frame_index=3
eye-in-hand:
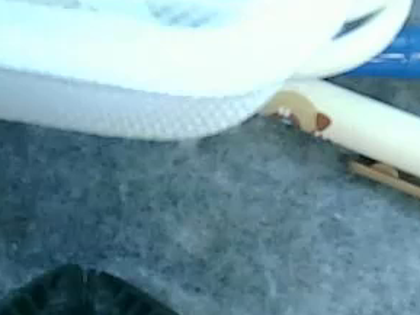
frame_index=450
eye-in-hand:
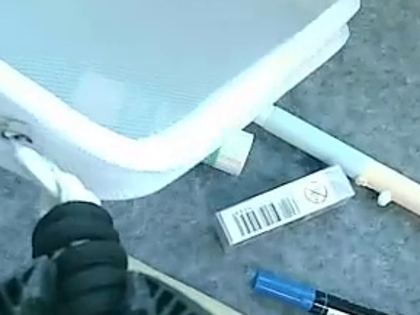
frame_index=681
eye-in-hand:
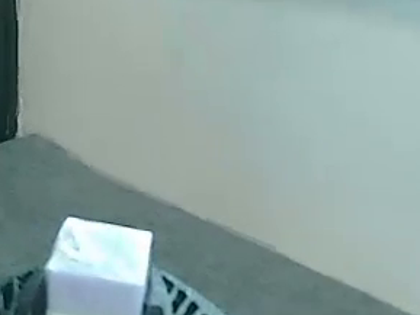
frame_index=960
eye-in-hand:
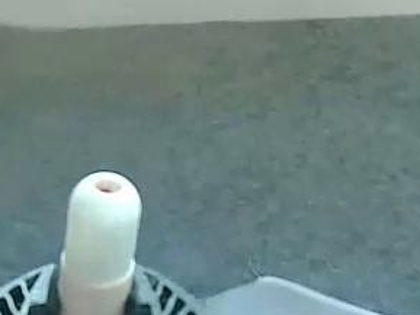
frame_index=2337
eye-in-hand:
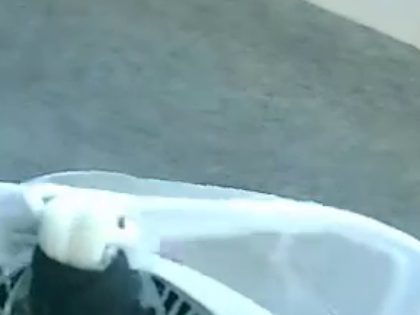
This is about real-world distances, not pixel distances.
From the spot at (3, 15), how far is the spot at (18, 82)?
65 millimetres.
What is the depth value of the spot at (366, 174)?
411 millimetres.
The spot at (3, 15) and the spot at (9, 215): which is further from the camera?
The spot at (3, 15).
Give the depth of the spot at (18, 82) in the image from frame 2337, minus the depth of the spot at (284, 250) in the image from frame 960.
-62 millimetres.
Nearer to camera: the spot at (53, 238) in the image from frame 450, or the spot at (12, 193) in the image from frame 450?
The spot at (53, 238) in the image from frame 450.
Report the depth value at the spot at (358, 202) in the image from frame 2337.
393 millimetres.
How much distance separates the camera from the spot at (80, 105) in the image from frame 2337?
384 millimetres.
